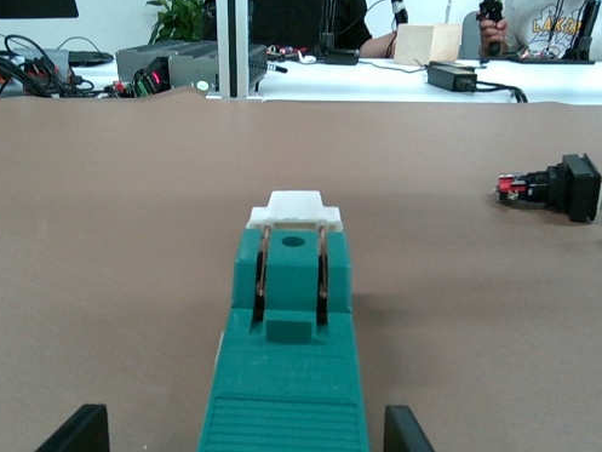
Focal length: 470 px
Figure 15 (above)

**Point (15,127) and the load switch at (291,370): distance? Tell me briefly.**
About 51.6cm apart.

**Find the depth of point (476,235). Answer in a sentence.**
That's 30.1cm.

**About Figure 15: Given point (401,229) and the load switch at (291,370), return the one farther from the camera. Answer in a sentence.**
Point (401,229) sits farther back.

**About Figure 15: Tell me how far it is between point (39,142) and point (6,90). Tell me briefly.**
Roughly 35.0cm.

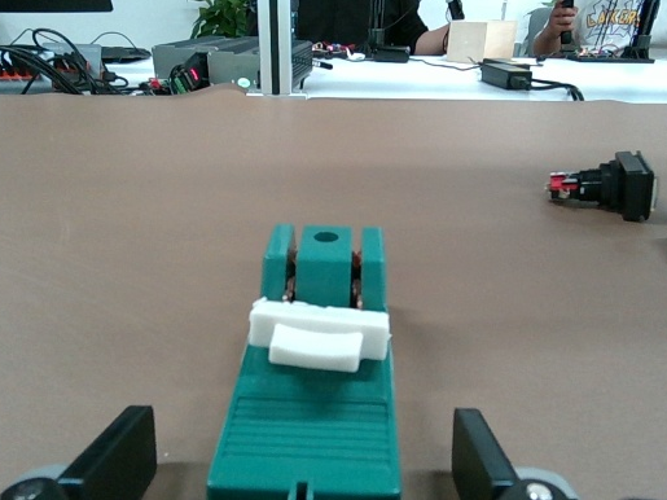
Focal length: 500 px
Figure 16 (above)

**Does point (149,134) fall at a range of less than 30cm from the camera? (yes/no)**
no

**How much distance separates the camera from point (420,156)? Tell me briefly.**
Approximately 44.6cm.

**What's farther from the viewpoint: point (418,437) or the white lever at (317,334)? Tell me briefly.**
Farther: point (418,437)

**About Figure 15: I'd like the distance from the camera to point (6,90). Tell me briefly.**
Looks like 72.0cm.

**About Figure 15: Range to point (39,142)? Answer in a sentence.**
Point (39,142) sits about 46.2cm away.

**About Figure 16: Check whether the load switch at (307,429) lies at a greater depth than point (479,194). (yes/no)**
no

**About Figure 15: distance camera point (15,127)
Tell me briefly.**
About 51.5cm from the camera.

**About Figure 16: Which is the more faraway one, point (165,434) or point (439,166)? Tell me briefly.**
Point (439,166).

